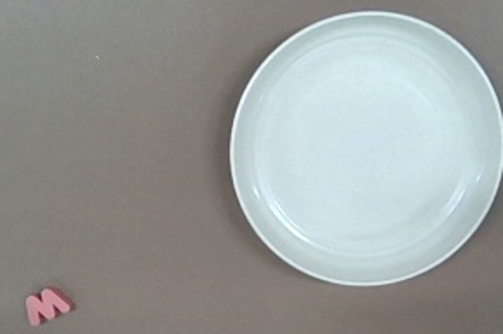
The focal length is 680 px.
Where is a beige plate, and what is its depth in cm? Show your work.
Position in the image: (366, 150)
Endpoints: (368, 13), (368, 286)
Apparent span = 286 - 13 = 273 px
Actual span: about 19.9 cm
Distance from the camera = focal length * actual span / apparent span = 680 * 19.9 / 273 = 49.6 cm
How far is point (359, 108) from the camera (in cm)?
49.5
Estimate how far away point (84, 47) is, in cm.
48.6
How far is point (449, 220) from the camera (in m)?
0.513
